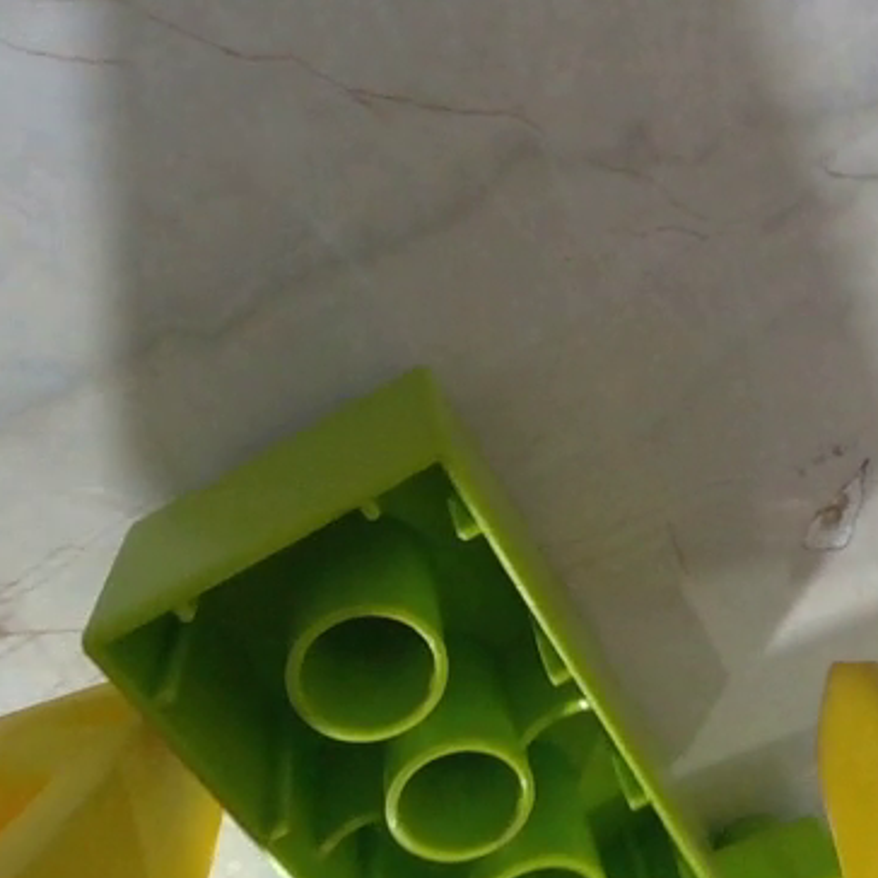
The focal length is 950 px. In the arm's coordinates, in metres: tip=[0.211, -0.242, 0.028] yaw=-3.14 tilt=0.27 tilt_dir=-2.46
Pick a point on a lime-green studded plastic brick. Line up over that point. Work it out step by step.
Lime-green studded plastic brick: at (457, 787)
Where the gripper would land: (522, 716)
Error right in the picture ≈ -0.007 m
Error up in the picture ≈ -0.005 m
Picture right, in the arm's axes = (cos(yaw), sin(yaw)) = (cos(-3.14), sin(-3.14)) = (-1.000, -0.002)
Picture up, in the arm's axes = (-sin(yaw), cos(yaw)) = (0.002, -1.000)
Move = error right × picture right + error up × picture up = -0.007 × (-1.000, -0.002) + (-0.005) × (0.002, -1.000) = (0.007, 0.005) m
Target = tip + move = (0.211, -0.242) + (0.007, 0.005) = (0.218, -0.237) m
Distance to move = √(0.007² + 0.005²) = 0.009 m
Lined up to begin with (within 0.02 m)? 0.009 < 0.02, so yes
